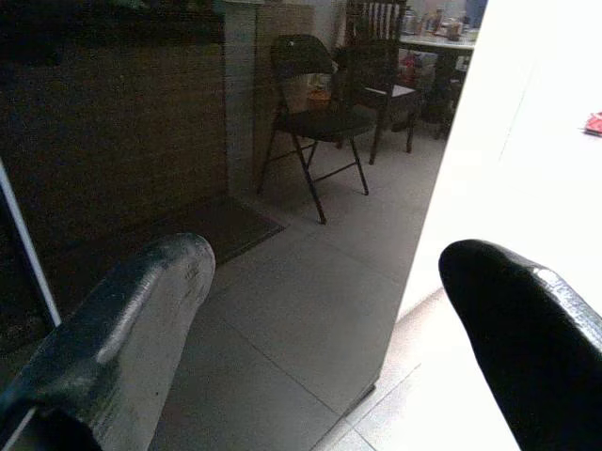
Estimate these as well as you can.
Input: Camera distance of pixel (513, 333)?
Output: 75 millimetres
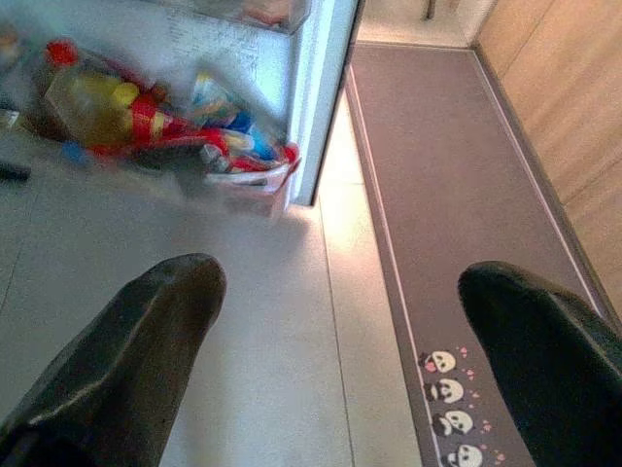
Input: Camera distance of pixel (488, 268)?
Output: 92 millimetres
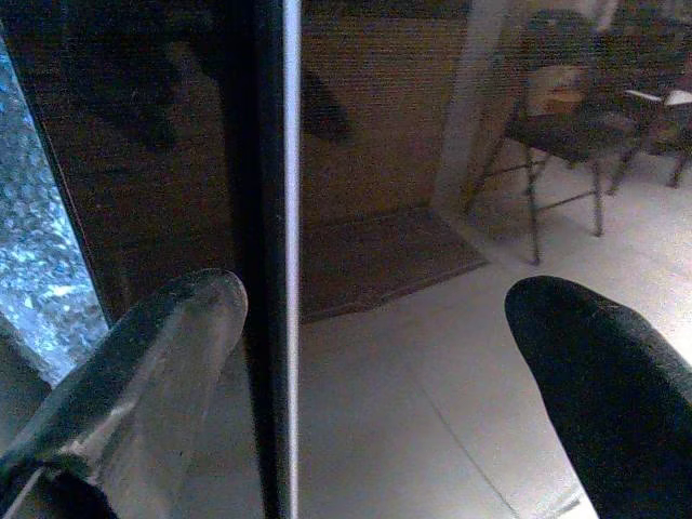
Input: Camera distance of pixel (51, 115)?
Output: 114 millimetres
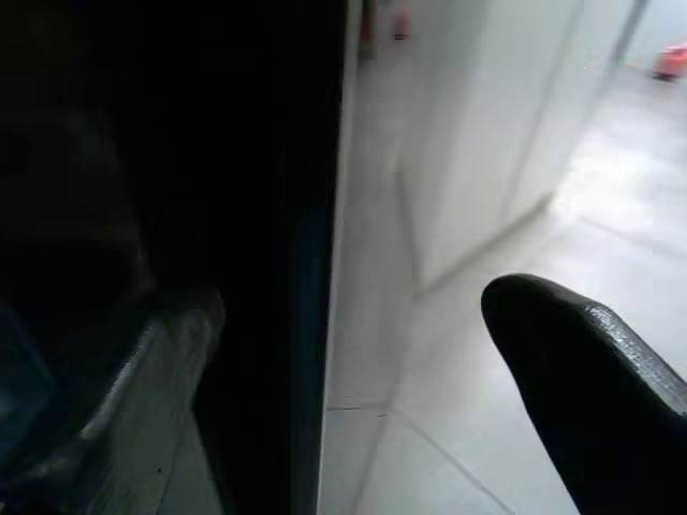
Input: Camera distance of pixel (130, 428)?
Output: 62 millimetres
